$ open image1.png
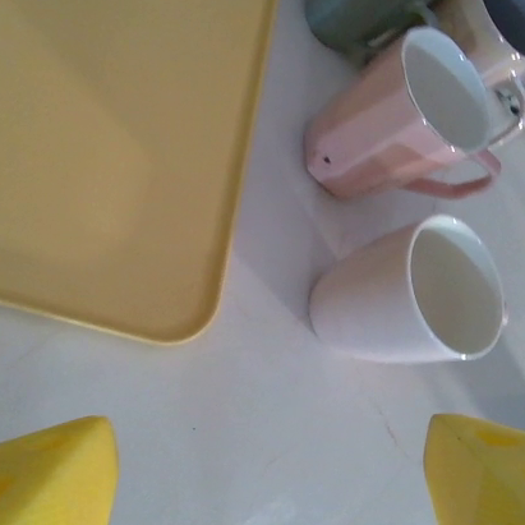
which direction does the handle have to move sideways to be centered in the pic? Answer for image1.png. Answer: left
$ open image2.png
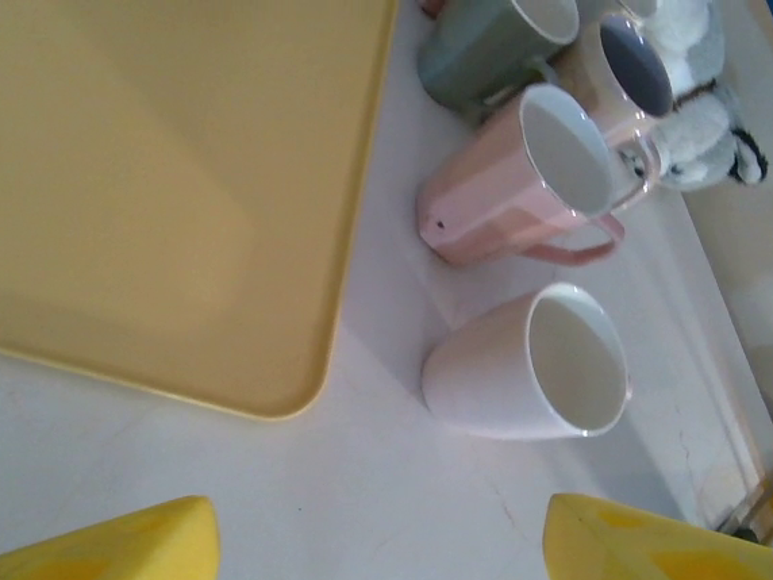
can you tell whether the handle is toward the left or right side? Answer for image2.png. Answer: right
